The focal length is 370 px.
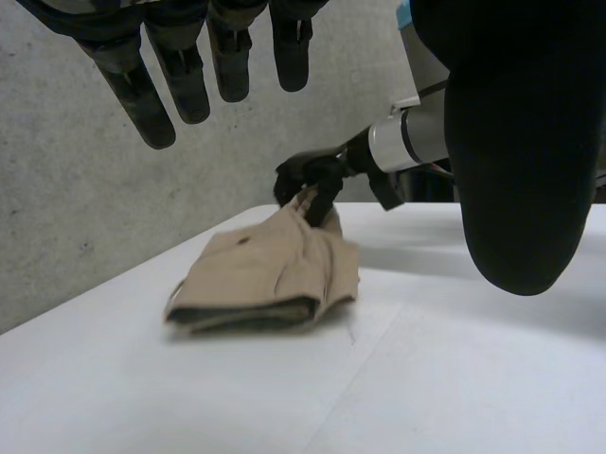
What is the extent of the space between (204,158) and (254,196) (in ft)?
0.601

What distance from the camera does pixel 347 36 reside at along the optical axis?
4.345 ft

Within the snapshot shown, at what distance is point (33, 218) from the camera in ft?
1.941

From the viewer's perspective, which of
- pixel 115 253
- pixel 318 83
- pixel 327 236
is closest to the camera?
pixel 327 236

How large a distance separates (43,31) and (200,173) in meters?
0.369

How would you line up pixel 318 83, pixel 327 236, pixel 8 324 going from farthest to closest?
pixel 318 83 > pixel 8 324 > pixel 327 236

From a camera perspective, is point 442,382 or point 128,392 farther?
point 128,392

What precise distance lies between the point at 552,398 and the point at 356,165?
0.993 feet

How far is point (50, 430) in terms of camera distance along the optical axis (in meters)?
0.339

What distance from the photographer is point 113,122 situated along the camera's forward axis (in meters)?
0.686

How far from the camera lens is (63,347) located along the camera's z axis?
18.91 inches

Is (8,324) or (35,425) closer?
(35,425)

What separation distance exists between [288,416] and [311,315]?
131 mm

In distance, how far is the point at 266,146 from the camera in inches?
40.27

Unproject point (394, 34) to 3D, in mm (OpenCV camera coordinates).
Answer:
(404, -877, 1652)

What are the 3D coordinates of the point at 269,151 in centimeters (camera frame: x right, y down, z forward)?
(-9.6, -21.8, 103.5)

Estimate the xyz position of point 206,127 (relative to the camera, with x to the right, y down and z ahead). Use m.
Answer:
(-0.225, -0.239, 0.859)

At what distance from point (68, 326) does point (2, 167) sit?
26.2 cm

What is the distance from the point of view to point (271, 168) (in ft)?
3.432

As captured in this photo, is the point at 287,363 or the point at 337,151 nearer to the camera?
the point at 287,363

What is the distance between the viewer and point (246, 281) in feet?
1.355

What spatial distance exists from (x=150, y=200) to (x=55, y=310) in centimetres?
26.1

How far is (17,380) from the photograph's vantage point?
16.87 inches
